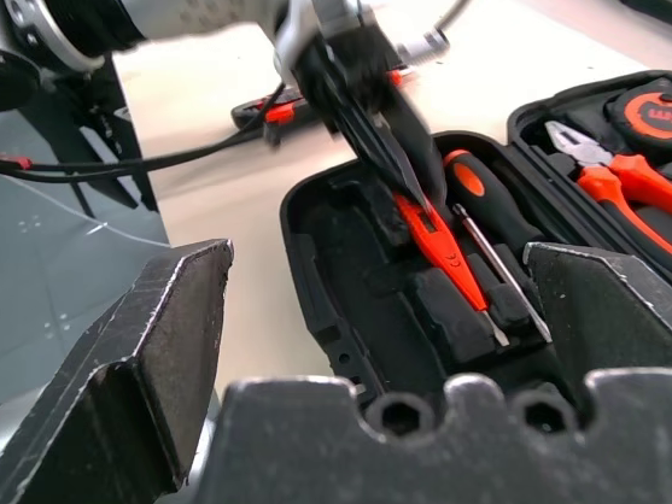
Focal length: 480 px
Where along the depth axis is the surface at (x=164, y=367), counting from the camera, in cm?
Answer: 6.6 cm.
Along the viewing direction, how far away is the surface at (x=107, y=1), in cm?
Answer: 25.2 cm.
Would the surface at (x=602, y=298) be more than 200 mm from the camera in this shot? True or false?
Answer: False.
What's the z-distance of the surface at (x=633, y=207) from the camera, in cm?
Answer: 25.2 cm.
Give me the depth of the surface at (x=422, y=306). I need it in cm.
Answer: 22.5 cm.
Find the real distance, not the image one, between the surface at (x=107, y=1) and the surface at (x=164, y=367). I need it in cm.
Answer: 25.8 cm.
